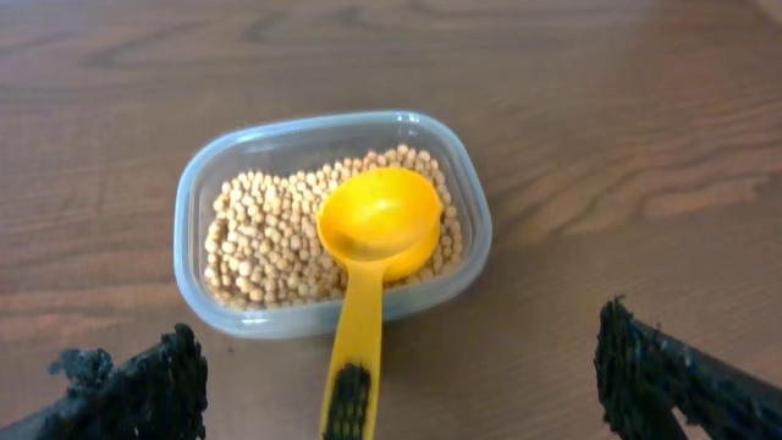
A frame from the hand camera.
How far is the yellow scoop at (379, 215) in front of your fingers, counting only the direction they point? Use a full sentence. The approach-axis offset between the TCP and the yellow scoop at (379, 215) is 13.7 centimeters.
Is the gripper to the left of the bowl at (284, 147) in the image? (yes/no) No
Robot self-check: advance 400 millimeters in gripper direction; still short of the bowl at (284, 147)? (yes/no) No
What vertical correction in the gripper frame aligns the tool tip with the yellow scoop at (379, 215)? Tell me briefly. Go 2.3 centimeters down.
